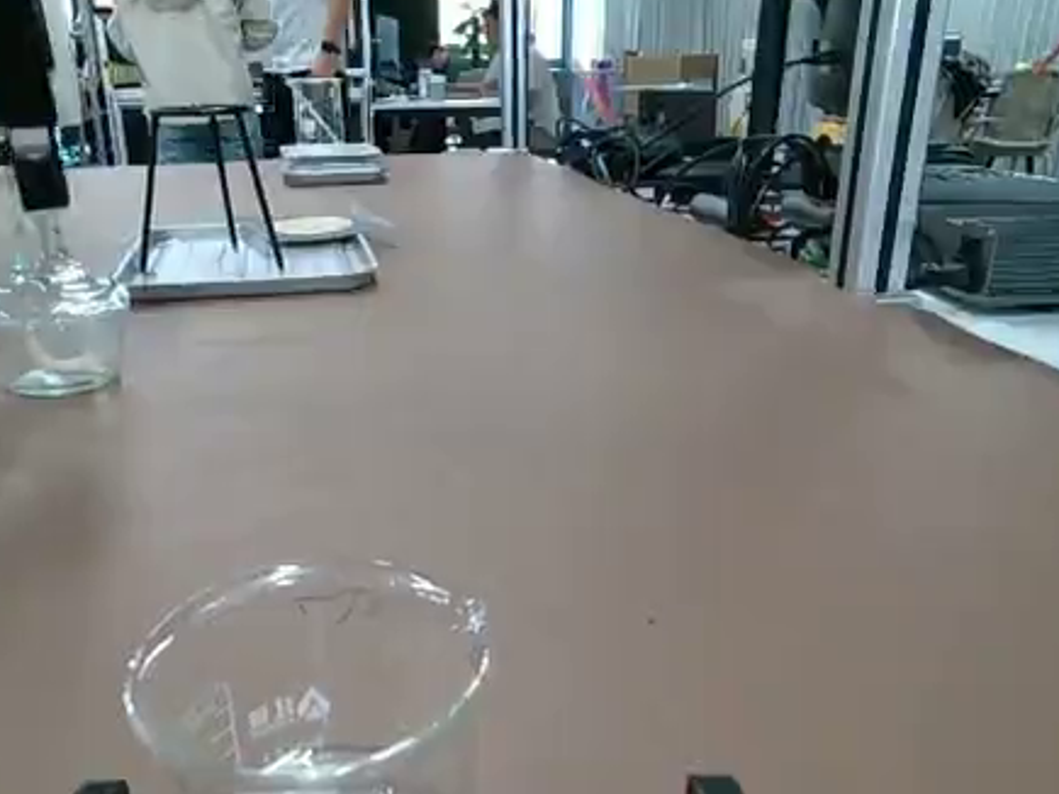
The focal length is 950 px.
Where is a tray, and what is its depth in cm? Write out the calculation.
Position in the image: (220, 271)
Edge pixels: (119, 266), (372, 253)
Span in pixels = √((372 − 119)² + (266 − 253)²) = 253 px
Physical span ≈ 20.3 cm
Distance = focal length × physical span ÷ span in pixels = 950 × 20.3 ÷ 253 = 76.2 cm
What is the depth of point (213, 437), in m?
0.44
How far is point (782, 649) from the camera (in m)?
0.28
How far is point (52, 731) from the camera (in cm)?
24.4
